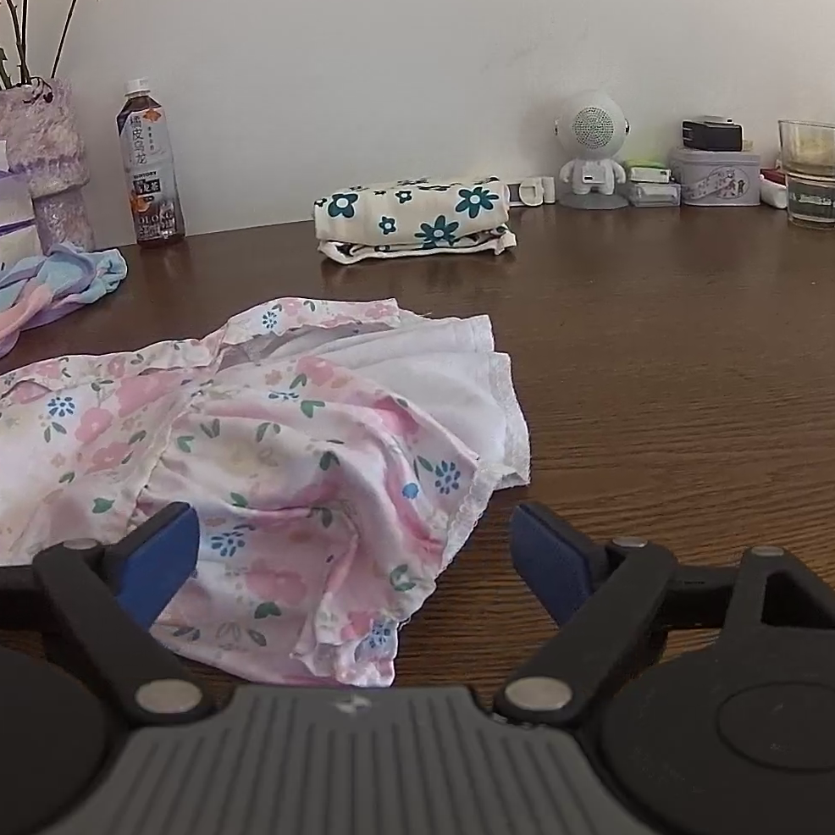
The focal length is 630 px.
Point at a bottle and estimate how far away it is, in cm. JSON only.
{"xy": [146, 153], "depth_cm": 70.4}
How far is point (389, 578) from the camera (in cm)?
13.9
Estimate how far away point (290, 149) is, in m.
0.746
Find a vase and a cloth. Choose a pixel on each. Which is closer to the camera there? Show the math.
Vase: pixel (34, 115), depth ≈ 65.7 cm
Cloth: pixel (410, 214), depth ≈ 52.4 cm
Compare the depths: 52.4 < 65.7
Closer: cloth
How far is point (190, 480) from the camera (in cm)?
14.9
